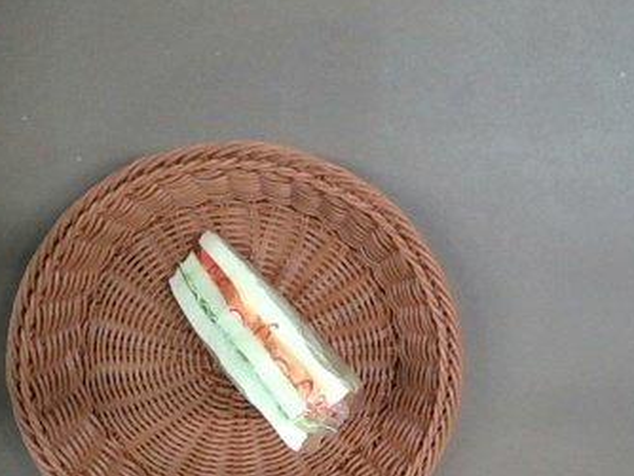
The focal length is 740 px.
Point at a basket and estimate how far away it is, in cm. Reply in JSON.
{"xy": [111, 461], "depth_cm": 52.2}
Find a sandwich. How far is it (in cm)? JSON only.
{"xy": [266, 340], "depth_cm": 42.5}
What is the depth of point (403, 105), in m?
0.49
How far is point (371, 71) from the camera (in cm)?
48.9
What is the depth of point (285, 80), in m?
0.49
